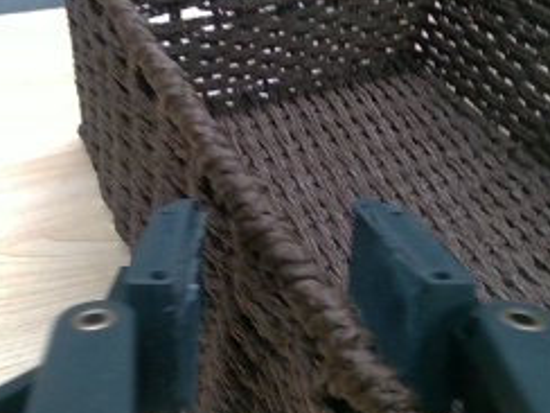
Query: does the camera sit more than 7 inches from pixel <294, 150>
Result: Yes.
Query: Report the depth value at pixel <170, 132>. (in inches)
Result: Roughly 4.9 inches.
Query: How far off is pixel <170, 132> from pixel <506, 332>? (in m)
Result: Roughly 0.088 metres.
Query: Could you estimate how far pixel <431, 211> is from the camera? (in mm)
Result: Roughly 270 millimetres.
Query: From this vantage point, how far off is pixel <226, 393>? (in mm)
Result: Roughly 133 millimetres.
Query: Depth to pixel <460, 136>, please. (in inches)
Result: Roughly 12.5 inches.
